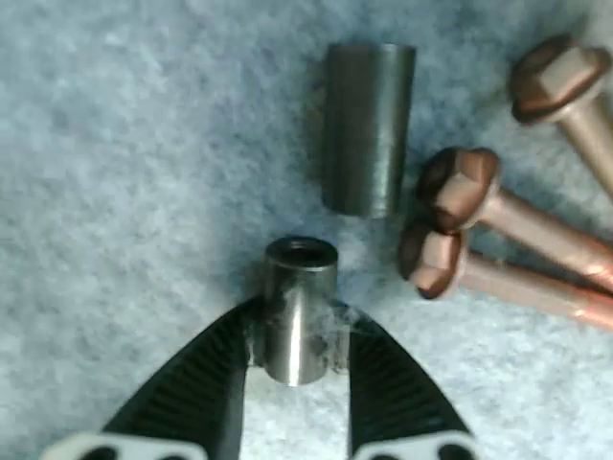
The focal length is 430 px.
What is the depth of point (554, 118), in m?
0.086
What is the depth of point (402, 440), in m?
0.079
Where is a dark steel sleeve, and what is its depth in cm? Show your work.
Location: (299, 288)
Endpoints: (296, 386), (302, 238)
Apparent size = √((302 − 296)² + (386 − 238)²) = 148 px
Actual size ≈ 3.6 cm
Depth = focal length × actual size ÷ apparent size = 430 × 3.6 ÷ 148 = 10.5 cm
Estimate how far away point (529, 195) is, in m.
0.104
